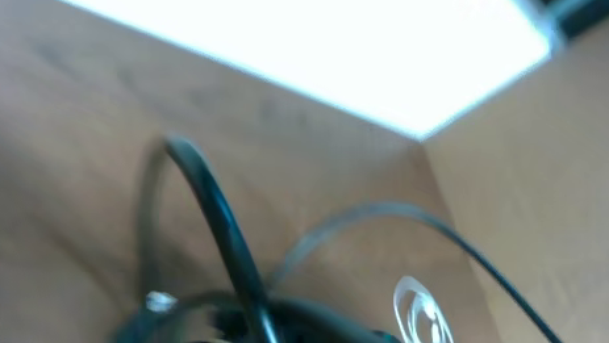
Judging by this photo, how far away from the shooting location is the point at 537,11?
0.815 meters

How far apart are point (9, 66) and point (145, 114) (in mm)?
154

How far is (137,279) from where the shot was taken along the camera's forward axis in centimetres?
43.4

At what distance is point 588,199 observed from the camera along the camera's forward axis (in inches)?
33.36

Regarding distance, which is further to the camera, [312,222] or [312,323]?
[312,222]

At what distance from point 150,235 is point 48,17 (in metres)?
0.298

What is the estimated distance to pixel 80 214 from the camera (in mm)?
424

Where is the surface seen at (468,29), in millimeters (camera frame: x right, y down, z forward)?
(308, -267, 811)

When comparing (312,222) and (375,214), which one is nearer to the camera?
(312,222)

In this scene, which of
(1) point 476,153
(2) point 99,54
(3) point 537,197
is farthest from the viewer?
(1) point 476,153

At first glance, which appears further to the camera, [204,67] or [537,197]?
[537,197]

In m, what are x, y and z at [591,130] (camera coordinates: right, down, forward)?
(0.567, -0.081, 0.859)

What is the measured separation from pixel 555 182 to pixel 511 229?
0.441 ft

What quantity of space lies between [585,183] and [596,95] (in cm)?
17.7

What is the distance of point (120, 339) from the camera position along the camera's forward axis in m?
0.395

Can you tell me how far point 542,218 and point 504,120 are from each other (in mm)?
235

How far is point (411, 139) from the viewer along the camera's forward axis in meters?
1.114

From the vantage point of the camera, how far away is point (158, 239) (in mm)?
472

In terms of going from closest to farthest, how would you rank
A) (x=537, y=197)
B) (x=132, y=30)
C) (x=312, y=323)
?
1. (x=312, y=323)
2. (x=132, y=30)
3. (x=537, y=197)

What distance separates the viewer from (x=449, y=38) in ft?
2.704

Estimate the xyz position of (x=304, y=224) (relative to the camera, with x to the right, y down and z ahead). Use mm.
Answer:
(-1, 81, 661)

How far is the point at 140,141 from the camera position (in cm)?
51.7

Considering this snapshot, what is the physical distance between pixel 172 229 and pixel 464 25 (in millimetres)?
643
